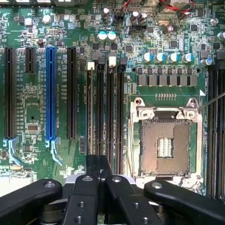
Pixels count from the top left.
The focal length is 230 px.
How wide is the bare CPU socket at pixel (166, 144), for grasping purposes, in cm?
4.8 cm
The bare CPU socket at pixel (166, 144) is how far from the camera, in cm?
23.9 cm
